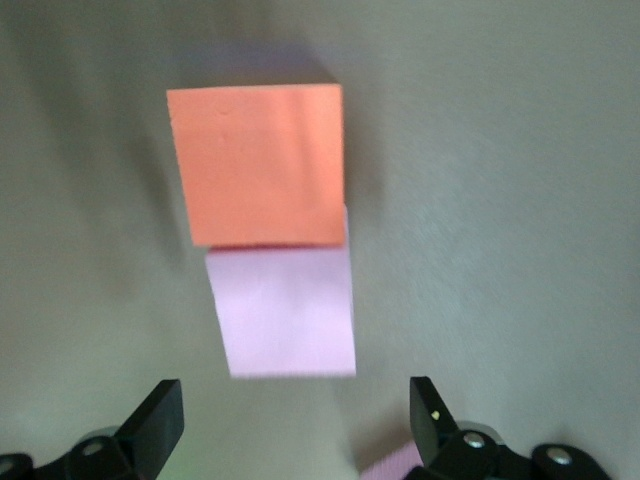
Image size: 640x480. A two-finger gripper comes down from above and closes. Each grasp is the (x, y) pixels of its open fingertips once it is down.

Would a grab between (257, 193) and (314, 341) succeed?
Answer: No

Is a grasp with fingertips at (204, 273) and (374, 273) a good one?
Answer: Yes

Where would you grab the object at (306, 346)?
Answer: [[204, 252], [368, 269]]

